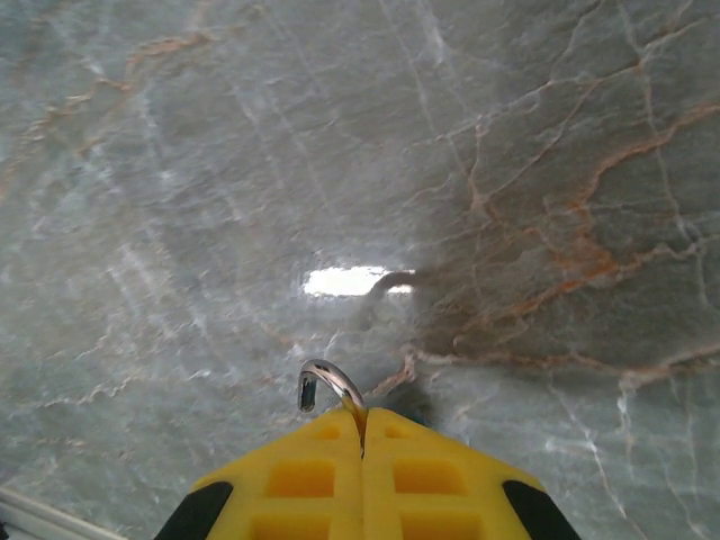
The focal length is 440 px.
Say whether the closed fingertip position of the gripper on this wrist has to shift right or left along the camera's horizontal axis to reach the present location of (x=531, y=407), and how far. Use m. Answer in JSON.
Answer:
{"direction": "right", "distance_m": 0.038}

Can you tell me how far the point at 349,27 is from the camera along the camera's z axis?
84mm

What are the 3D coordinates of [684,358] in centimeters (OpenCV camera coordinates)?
(6.1, 1.8, 8.3)

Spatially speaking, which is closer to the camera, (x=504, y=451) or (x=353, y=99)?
(x=353, y=99)

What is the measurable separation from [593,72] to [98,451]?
244mm

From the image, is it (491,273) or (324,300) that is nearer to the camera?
(491,273)

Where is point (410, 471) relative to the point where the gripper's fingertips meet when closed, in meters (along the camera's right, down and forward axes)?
(0.007, -0.001, -0.021)

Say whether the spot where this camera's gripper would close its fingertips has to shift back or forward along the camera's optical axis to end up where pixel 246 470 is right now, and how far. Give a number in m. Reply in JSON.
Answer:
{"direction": "back", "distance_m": 0.026}

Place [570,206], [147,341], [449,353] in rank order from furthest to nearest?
[147,341], [449,353], [570,206]

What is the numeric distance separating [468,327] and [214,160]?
74 millimetres

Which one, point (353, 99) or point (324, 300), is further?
point (324, 300)

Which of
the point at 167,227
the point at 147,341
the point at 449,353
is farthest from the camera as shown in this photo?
the point at 147,341

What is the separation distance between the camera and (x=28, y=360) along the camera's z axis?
7.76 inches

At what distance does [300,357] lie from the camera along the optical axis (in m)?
0.125

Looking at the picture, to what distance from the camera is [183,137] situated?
110mm

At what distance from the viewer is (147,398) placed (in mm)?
169

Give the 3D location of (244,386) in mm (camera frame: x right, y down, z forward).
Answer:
(-38, 39, 141)

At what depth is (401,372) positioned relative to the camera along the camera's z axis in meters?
0.113

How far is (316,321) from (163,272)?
0.175ft

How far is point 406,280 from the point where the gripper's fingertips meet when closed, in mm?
34

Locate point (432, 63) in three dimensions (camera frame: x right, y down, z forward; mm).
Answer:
(12, -37, 80)

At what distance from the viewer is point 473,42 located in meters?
0.076

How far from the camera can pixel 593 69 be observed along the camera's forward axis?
7.1cm

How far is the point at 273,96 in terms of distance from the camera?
9.6 cm

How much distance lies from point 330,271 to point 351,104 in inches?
1.57

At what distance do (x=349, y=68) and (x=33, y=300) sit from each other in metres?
0.164
